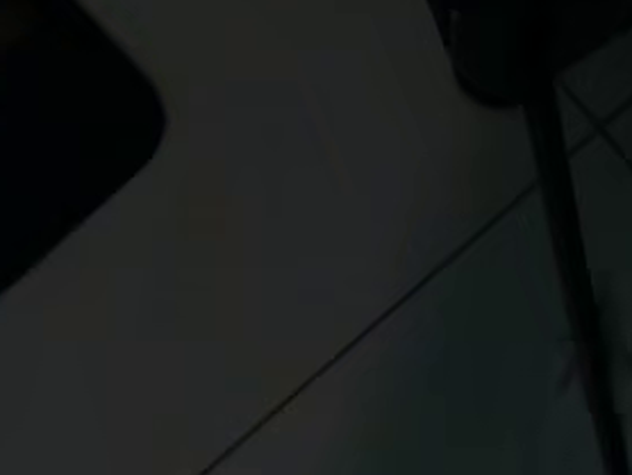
### how far away is the spot at (298,469) from the camera in this shot
Answer in centimeters.
about 70.5 centimeters

### Now find how far the spot at (492,269) is from the spot at (330,262). Answer in centimeters.
about 11.8 centimeters

### At what distance from the camera does the spot at (201,462) appear? Answer in centimeters.
about 71.8 centimeters

### What's the depth to the spot at (169,414)? Answer in centimeters.
about 71.8 centimeters

### Give me the range from the camera to the spot at (492,269). Answer in centimeters.
about 67.1 centimeters

### Guess how far the spot at (330,262) is from the lens. Answer in centimeters.
about 68.1 centimeters

